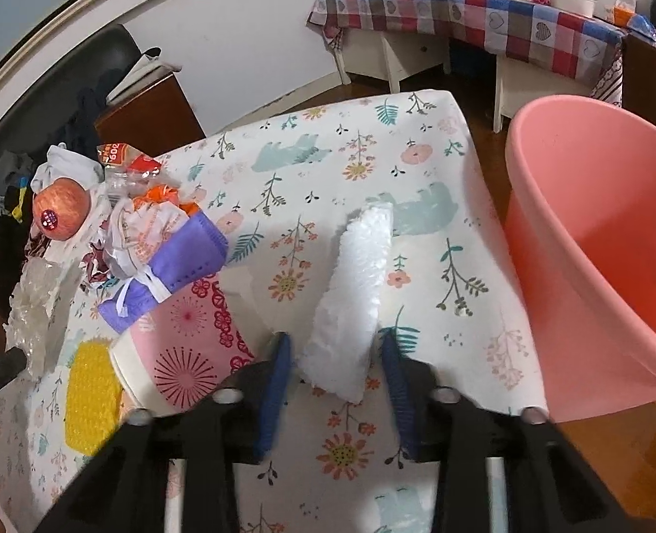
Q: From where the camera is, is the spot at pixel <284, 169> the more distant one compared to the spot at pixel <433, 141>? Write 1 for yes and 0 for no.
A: 1
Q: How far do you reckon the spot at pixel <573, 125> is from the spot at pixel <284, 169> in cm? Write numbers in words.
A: Twenty-four centimetres.
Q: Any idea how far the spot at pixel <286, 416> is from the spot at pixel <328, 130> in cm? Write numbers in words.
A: Twenty-one centimetres.
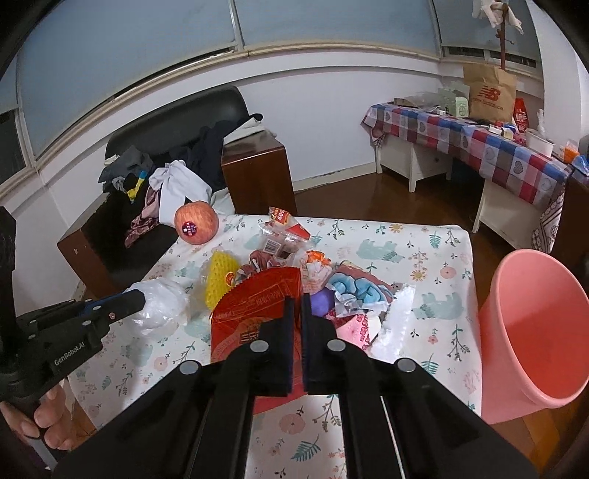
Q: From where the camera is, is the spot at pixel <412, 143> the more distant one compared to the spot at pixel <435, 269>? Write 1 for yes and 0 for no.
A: 1
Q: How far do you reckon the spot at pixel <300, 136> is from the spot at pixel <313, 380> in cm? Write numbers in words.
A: One hundred forty-five centimetres.
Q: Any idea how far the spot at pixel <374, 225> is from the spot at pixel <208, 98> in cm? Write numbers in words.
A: One hundred five centimetres.
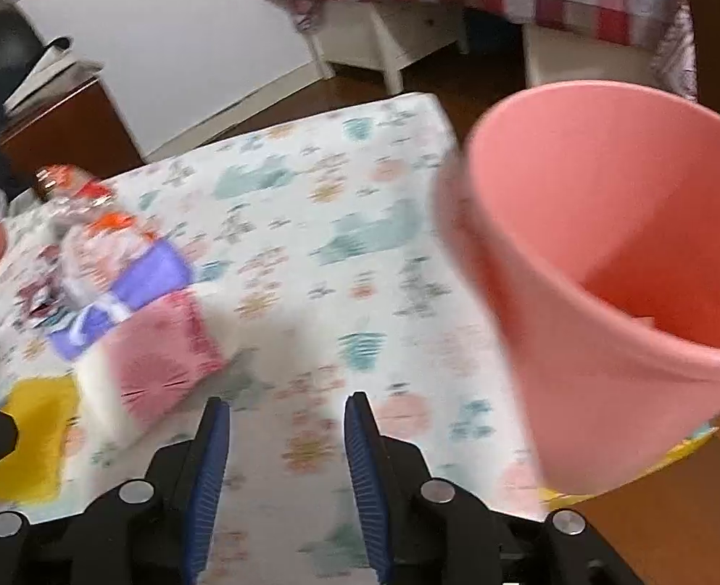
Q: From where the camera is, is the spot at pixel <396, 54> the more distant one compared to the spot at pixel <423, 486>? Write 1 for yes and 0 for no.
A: 1
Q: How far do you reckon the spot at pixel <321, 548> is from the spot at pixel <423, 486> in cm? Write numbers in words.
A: Nine centimetres.
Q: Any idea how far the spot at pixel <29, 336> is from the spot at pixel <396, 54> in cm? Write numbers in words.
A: One hundred forty centimetres.
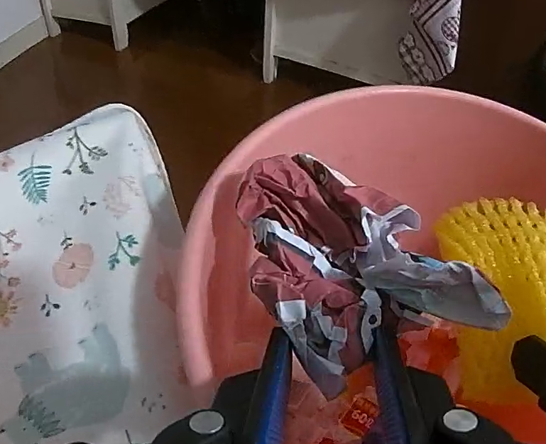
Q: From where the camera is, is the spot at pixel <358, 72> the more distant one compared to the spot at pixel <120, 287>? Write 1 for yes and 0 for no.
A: 1
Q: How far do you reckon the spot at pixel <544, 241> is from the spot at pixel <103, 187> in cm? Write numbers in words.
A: Twenty centimetres.
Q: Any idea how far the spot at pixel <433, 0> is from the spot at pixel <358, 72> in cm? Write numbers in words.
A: Thirty-two centimetres.
